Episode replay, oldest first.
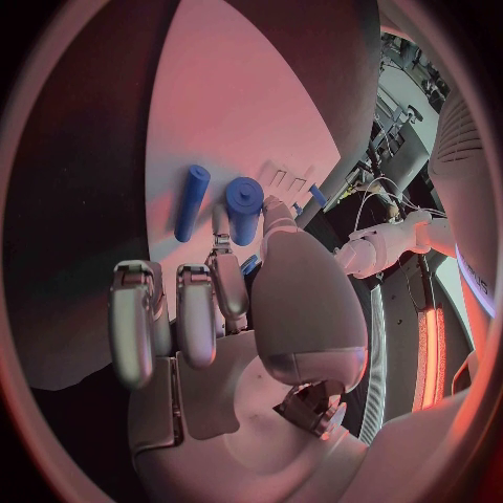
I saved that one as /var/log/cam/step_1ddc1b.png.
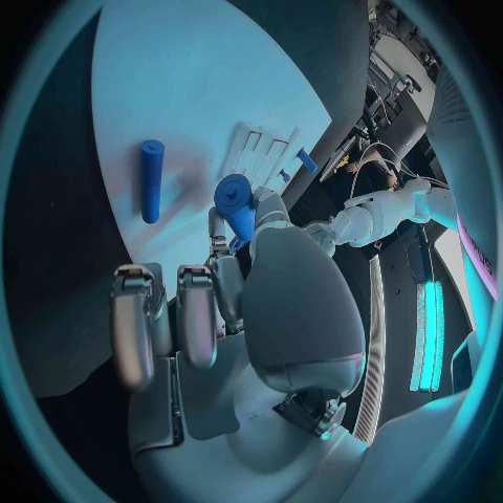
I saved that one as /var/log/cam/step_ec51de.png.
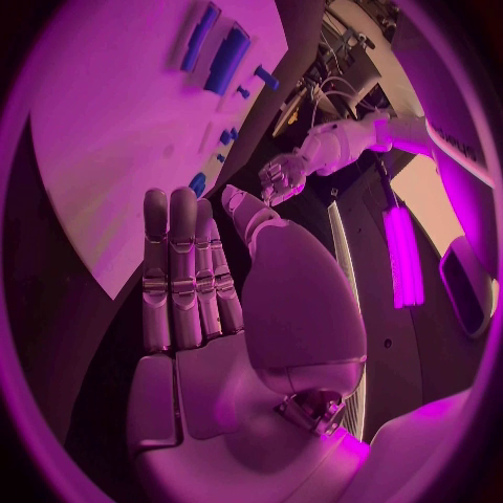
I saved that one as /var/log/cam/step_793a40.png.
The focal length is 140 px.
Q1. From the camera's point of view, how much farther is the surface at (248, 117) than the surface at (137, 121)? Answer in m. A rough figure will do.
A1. 0.24 metres

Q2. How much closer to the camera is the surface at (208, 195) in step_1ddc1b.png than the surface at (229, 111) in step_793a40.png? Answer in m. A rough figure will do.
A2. 0.09 metres

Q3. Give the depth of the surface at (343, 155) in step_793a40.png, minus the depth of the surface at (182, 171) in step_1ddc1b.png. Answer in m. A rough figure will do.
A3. 0.22 metres

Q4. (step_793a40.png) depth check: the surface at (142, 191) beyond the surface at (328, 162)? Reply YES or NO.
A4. NO

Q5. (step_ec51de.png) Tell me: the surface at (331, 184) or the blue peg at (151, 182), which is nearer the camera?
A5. the blue peg at (151, 182)

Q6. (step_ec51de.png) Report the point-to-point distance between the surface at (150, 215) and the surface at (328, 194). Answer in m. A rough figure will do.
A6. 2.25 metres

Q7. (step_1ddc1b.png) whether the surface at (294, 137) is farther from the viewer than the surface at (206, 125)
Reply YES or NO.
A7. YES

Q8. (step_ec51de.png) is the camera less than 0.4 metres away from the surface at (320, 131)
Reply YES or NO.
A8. YES

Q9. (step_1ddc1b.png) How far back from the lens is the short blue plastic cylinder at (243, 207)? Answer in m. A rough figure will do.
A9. 0.12 metres

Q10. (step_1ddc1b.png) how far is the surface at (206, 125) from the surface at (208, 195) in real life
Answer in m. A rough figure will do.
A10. 0.05 metres

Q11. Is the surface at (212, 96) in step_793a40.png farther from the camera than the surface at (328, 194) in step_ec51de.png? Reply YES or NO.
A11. NO

